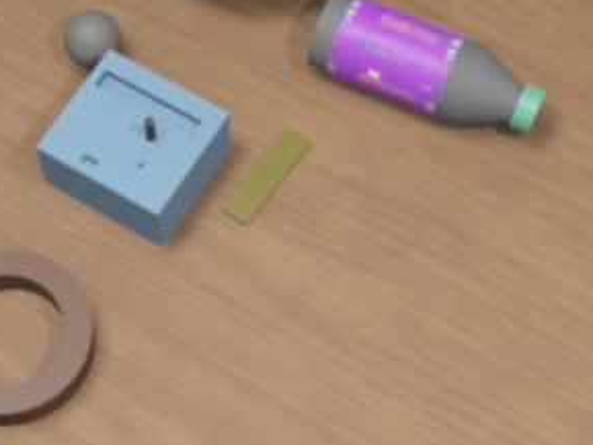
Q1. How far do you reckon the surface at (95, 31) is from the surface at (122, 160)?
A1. 105mm.

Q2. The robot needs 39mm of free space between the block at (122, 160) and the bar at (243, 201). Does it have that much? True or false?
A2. False.

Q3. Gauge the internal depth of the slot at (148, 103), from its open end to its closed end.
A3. 8mm.

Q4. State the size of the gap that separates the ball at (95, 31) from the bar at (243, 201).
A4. 123mm.

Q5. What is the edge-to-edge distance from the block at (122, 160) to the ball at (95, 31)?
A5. 10mm.

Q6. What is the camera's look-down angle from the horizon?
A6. 64°.

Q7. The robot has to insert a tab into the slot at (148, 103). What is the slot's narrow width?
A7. 14mm.

